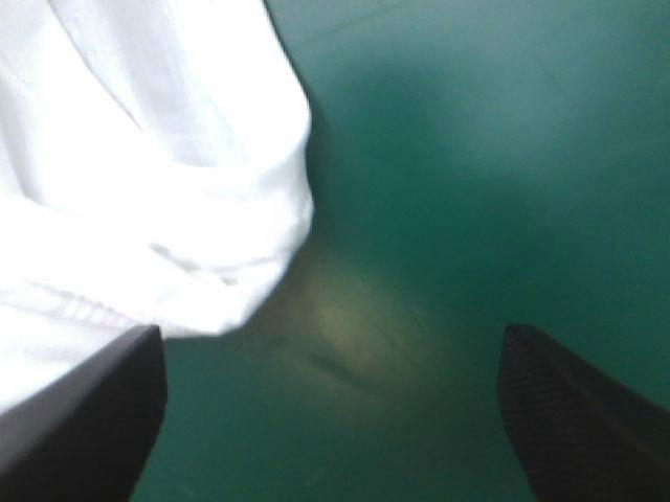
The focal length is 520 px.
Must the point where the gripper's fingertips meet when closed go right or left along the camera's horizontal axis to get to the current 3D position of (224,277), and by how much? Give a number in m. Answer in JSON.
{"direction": "left", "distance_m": 0.033}

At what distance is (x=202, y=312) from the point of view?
0.158 metres

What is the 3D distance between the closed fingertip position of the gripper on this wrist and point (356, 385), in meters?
0.057

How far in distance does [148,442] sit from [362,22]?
117mm

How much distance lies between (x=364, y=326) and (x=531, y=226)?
5.9 cm

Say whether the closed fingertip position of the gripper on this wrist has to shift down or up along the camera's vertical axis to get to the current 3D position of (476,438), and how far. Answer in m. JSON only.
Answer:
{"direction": "down", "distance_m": 0.039}

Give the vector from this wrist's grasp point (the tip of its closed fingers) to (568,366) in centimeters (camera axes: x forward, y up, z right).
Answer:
(-2.5, 0.6, 4.2)

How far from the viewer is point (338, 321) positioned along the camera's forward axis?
16.8cm

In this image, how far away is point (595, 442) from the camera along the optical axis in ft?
0.267

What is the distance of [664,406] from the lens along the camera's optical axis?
0.160 m

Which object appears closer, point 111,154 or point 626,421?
point 626,421

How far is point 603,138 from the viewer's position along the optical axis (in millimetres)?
143

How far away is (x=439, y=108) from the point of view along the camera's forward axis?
14.6 centimetres

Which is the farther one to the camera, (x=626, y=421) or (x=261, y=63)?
(x=261, y=63)

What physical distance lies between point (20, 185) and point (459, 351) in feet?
0.458

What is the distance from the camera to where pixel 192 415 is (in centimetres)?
18.5

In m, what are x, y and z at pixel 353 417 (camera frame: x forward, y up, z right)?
(0.176, -0.065, 0.008)

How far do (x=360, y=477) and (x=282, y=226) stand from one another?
95 millimetres

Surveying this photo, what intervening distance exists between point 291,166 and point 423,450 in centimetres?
10.5

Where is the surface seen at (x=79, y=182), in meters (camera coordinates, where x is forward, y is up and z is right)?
(0.153, 0.013, -0.074)

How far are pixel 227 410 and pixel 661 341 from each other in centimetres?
14.0

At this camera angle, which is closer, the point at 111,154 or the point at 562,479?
the point at 562,479

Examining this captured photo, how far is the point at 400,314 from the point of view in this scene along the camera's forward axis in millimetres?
164

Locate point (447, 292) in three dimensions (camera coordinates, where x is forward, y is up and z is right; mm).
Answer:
(160, -21, 36)

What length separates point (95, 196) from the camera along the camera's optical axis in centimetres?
15.4
